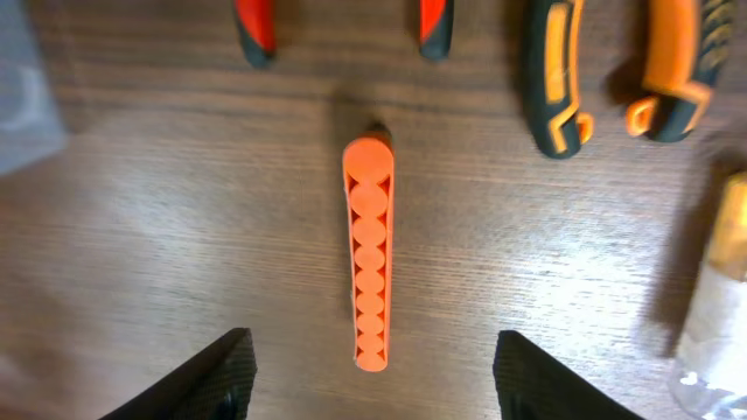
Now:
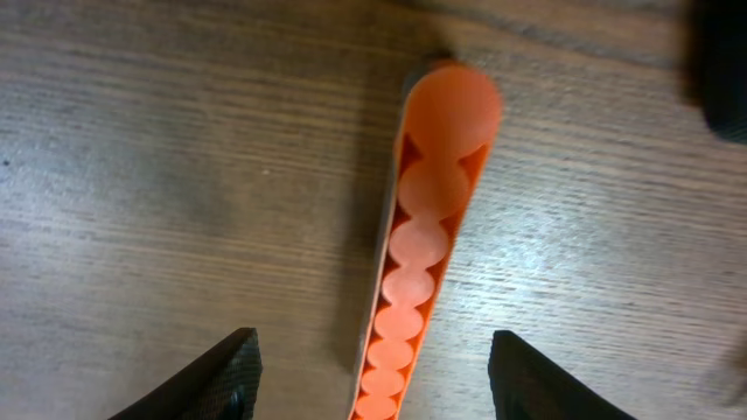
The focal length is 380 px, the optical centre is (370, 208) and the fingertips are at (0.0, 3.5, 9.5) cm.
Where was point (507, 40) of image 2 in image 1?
[410, 113]
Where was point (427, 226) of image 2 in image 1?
[369, 221]
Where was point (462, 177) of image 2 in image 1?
[382, 192]
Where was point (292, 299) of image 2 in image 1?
[317, 275]
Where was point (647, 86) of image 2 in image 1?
[501, 128]
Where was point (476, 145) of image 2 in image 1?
[384, 175]
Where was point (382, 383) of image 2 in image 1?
[369, 324]
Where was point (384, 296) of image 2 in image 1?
[356, 265]
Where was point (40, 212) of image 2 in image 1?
[180, 229]
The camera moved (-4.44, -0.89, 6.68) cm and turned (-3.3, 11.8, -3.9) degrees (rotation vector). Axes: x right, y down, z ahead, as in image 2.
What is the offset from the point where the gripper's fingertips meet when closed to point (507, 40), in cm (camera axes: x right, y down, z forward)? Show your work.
Match in image 1: (410, 113)
Lens distortion: small
With the camera's turn undone = (410, 113) rotated by (3.3, -11.8, 3.9) degrees = (339, 90)
Disparity in x = 339 - 507 = -168 px
Pixels from centre = 339 - 370 = -31 px
Depth = (focal length × move right - pixels from centre × move ahead) / disparity = (380 × (-4.44) - (-31) × 6.68) / (-168) = (-1687.2 - (-207.08)) / (-168) = -1480.12 / (-168) = 8.8 cm
Right of the camera = (x - centre x) × depth / focal length = (507 - 370) × 8.8 / 380 = 3.2 cm
Down from the camera = (y - centre y) × depth / focal length = (40 - 208) × 8.8 / 380 = -3.9 cm
Offset = (right, down, depth) - fingertips = (3.2, -3.9, 8.8) - (0.0, 3.5, 9.5) = (3.2, -7.4, -0.7) cm
Between the fingers? no
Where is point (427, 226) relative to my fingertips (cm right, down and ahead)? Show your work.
Match in image 1: (369, 221)
Lens distortion: small
With the camera's turn undone = (369, 221) rotated by (3.3, -11.8, 3.9) degrees = (289, 196)
Disparity in x = 289 - 427 = -138 px
Pixels from centre = 289 - 370 = -81 px
Depth = (focal length × move right - pixels from centre × move ahead) / disparity = (380 × (-4.44) - (-81) × 6.68) / (-138) = (-1687.2 - (-541.08)) / (-138) = -1146.12 / (-138) = 8.3 cm
Right of the camera = (x - centre x) × depth / focal length = (427 - 370) × 8.3 / 380 = 1.2 cm
Down from the camera = (y - centre y) × depth / focal length = (226 - 208) × 8.3 / 380 = 0.4 cm
Offset = (right, down, depth) - fingertips = (1.2, 0.4, 8.3) - (0.0, 3.5, 9.5) = (1.2, -3.1, -1.2) cm
Between the fingers? no
